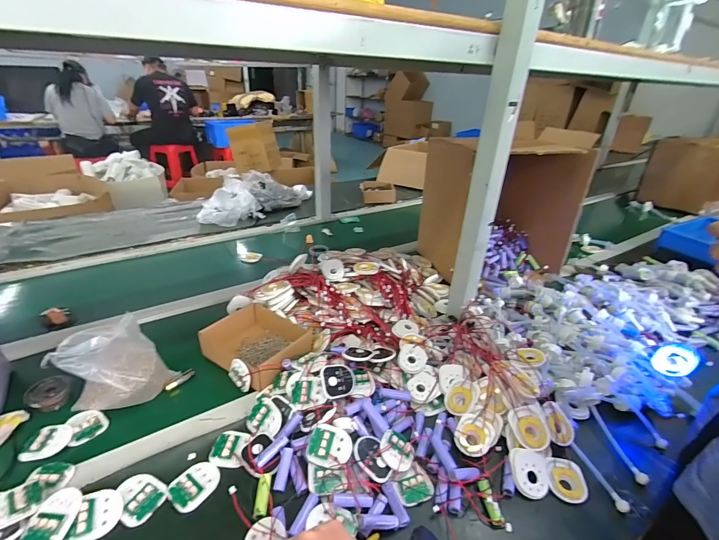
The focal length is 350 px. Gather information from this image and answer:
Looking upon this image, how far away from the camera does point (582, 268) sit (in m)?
0.92

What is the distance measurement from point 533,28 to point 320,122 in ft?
2.30

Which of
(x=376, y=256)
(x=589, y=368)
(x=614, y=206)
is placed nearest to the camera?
(x=589, y=368)

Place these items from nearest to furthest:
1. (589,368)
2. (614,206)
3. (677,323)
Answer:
1. (589,368)
2. (677,323)
3. (614,206)

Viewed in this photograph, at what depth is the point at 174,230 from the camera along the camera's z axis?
1154 millimetres

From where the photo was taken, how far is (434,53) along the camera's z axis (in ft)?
1.65

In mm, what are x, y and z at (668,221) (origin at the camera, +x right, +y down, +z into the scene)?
(1024, -159, 1165)

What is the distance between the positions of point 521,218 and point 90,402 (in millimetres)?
1048

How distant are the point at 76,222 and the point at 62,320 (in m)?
0.60

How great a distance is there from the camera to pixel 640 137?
83.59 inches

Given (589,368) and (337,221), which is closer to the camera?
(589,368)

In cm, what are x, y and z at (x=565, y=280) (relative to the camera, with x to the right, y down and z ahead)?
(50.7, 2.5, 86.5)

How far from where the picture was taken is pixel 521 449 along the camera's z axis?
1.554 feet

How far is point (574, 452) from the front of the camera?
1.602 feet

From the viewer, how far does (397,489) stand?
452mm

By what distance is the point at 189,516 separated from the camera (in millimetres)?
421

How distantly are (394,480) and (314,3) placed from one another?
580 millimetres

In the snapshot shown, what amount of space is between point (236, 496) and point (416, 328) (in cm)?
40.7

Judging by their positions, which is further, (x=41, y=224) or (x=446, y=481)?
(x=41, y=224)

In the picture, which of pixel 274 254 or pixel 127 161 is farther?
pixel 127 161

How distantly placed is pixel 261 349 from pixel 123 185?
194.3 centimetres

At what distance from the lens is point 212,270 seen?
1082mm

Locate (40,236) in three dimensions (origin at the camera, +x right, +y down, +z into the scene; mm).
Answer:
(-966, -101, 1064)
